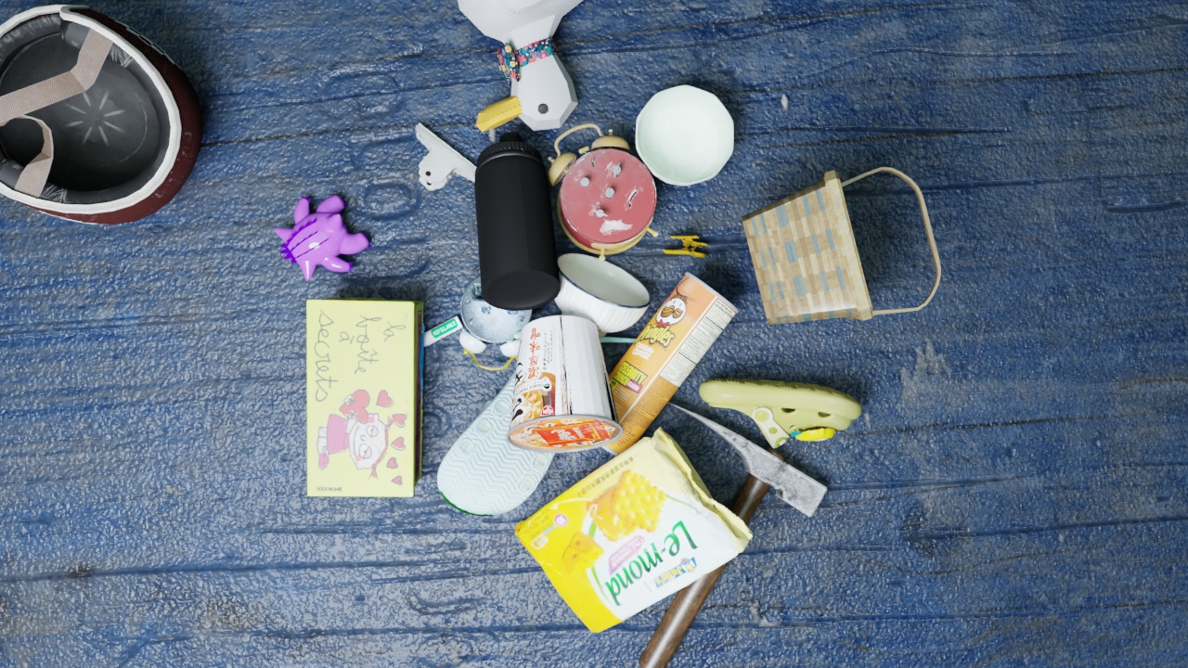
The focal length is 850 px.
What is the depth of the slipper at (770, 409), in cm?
99.6
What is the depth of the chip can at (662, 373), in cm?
98.1
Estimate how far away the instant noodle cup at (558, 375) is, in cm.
92.3
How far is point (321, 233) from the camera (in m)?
0.964
